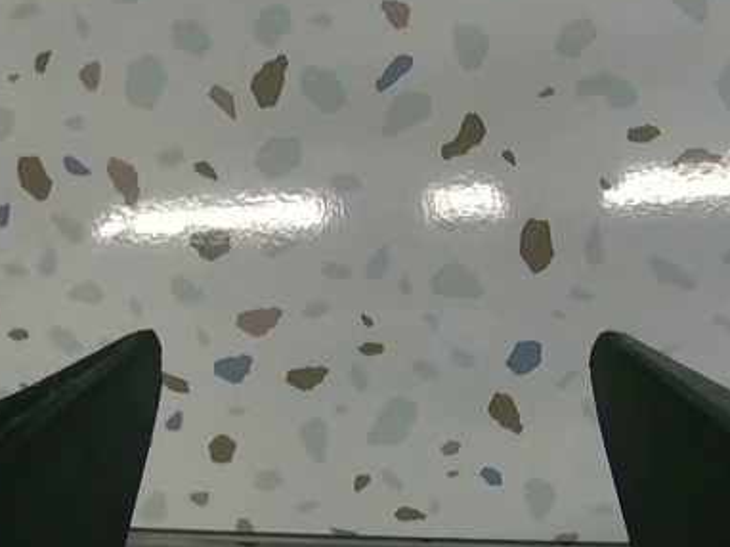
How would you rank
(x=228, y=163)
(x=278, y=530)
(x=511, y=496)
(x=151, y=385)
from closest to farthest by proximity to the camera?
(x=151, y=385)
(x=228, y=163)
(x=511, y=496)
(x=278, y=530)

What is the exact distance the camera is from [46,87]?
293mm

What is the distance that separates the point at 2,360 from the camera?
0.346m

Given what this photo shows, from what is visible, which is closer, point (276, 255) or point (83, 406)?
point (83, 406)

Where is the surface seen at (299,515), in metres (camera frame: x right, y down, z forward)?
(-0.030, 0.109, 0.341)

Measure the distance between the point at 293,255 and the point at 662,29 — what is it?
0.508ft

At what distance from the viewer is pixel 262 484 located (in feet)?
1.113

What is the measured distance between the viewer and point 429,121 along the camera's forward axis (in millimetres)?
267

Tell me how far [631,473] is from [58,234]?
0.859 ft

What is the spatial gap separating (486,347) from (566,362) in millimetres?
31

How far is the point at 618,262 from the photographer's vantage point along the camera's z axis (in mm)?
270

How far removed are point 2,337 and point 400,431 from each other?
184 millimetres

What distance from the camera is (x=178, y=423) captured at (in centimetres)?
33.7

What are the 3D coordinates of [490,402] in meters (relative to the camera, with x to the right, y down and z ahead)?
(0.050, 0.051, 0.300)

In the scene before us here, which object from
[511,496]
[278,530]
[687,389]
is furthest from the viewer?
[278,530]

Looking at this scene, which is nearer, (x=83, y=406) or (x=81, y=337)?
(x=83, y=406)

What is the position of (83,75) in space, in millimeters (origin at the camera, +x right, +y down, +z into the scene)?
(-108, -76, 288)

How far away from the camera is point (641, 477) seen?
12.2 centimetres

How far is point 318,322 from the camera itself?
0.305m

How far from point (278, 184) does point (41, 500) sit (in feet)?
0.651

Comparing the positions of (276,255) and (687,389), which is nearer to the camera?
(687,389)

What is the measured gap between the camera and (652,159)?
25.5 cm

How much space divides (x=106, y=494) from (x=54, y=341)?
234 mm
